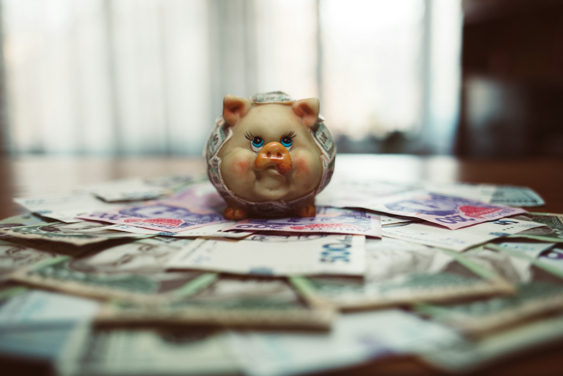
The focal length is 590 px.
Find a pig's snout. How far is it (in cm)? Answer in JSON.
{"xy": [273, 158], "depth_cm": 52.2}
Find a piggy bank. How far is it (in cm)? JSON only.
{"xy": [270, 155], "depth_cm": 52.3}
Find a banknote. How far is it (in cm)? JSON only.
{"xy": [229, 308], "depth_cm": 36.3}
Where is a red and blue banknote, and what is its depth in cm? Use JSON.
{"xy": [318, 222], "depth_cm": 54.5}
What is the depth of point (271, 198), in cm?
54.1
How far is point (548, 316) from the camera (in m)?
0.36
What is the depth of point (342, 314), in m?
0.36
